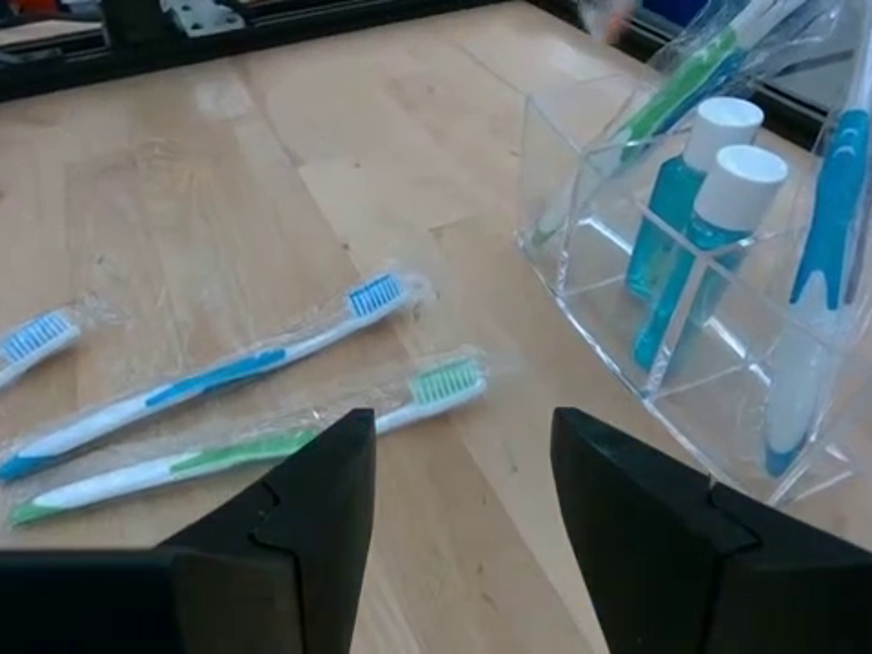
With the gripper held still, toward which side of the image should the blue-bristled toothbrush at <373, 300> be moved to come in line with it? right
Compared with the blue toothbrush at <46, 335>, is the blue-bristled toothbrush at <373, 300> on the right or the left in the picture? right
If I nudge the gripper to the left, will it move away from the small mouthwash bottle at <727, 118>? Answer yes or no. Yes.
